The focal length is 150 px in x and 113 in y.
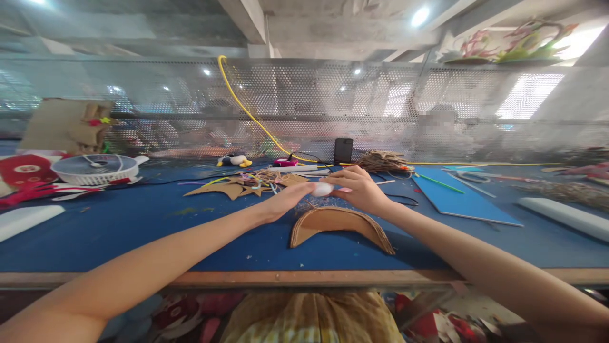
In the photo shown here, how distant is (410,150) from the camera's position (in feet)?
2.663

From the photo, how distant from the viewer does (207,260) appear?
23.5cm

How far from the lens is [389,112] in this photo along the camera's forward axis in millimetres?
612

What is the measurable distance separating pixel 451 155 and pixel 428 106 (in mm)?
506

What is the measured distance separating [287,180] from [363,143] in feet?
1.383

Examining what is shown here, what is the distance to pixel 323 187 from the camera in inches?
11.35

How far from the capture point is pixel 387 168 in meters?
0.580

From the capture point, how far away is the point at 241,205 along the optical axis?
0.386 meters

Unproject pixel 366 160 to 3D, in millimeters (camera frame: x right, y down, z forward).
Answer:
(255, -62, 639)

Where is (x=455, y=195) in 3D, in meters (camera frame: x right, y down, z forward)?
(0.438, 0.096, 0.442)

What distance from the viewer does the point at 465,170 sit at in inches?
26.19

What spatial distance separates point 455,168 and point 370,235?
71.8cm

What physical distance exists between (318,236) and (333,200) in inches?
5.76

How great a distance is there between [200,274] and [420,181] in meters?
0.657

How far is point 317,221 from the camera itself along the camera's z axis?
31.6 cm

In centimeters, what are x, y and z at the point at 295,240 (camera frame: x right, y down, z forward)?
(-2.1, 16.6, 26.8)

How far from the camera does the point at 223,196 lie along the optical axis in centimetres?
42.3

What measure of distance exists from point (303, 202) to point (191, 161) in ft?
2.144
